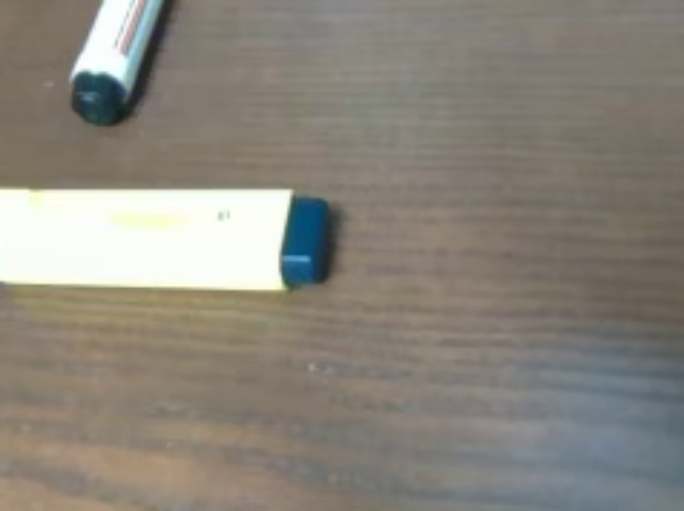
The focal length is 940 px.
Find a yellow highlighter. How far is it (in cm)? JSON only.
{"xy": [27, 236], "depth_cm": 22.8}
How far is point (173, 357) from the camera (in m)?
0.222
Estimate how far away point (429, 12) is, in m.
0.272
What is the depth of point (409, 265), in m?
0.229
